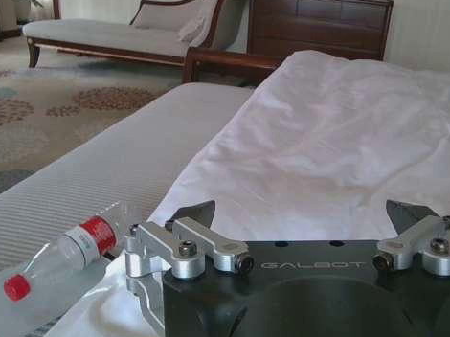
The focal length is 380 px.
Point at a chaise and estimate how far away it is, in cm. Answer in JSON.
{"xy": [204, 20], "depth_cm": 301.6}
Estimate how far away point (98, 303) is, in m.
0.314
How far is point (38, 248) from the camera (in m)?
0.637
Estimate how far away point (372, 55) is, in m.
3.122
